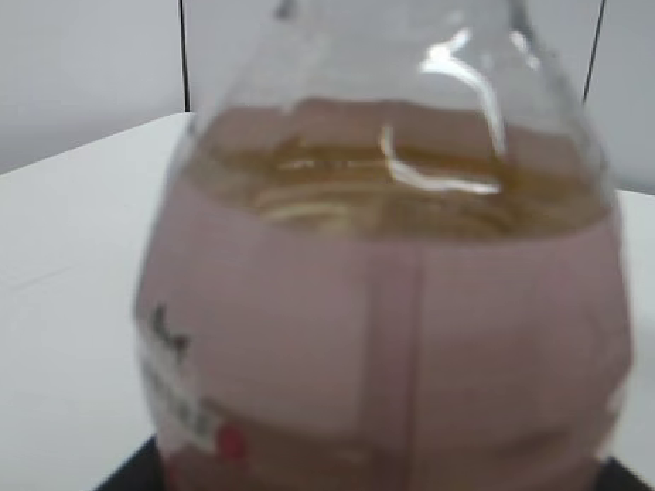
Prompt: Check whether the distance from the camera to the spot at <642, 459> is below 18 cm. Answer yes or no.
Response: No.

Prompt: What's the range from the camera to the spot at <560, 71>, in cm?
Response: Its depth is about 50.3 cm.

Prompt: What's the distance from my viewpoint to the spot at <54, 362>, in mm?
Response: Depth: 304 mm.

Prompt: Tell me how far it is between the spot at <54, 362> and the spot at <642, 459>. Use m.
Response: The distance is about 0.242 m.

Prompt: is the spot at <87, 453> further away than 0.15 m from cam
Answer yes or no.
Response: Yes.

